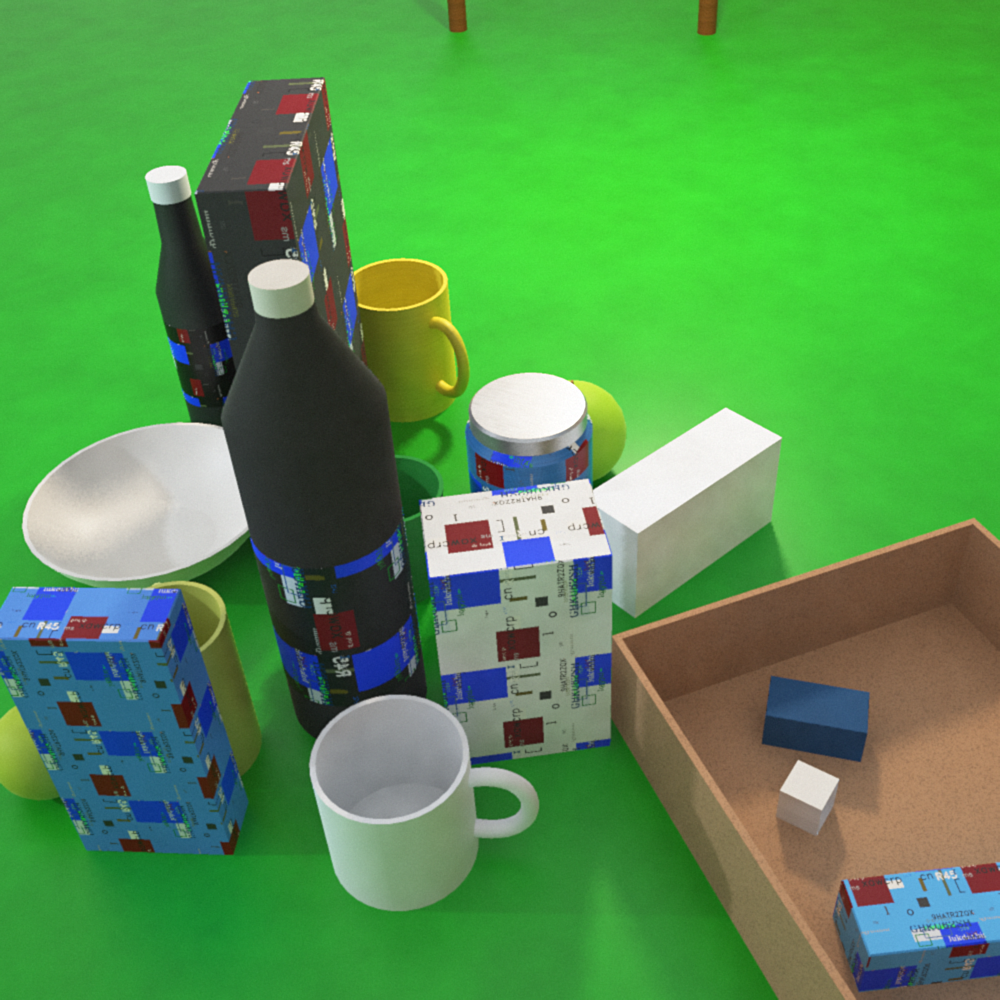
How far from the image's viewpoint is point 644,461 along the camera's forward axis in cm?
81.3

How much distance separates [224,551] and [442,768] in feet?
0.79

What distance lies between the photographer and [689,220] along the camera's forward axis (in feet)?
4.14

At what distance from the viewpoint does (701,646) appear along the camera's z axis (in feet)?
2.37

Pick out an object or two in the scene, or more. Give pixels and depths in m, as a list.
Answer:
- bowl [139, 508]: 0.919 m
- box [522, 617]: 0.639 m

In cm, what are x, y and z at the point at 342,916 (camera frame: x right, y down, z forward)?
(-8.7, 23.1, 64.1)

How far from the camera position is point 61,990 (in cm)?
61.7

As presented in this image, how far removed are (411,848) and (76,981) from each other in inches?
7.72

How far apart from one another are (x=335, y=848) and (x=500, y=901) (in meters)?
0.10

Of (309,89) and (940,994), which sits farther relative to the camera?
(309,89)

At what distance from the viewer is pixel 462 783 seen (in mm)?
612

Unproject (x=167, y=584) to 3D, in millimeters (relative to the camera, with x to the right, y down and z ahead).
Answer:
(-198, 50, 690)

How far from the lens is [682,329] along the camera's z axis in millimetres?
1091

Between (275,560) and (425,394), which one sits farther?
(425,394)

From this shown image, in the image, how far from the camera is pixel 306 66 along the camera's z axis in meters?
1.70

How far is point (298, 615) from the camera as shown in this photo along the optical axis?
2.165 feet

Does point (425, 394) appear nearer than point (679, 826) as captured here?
No

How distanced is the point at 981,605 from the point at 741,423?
0.20m
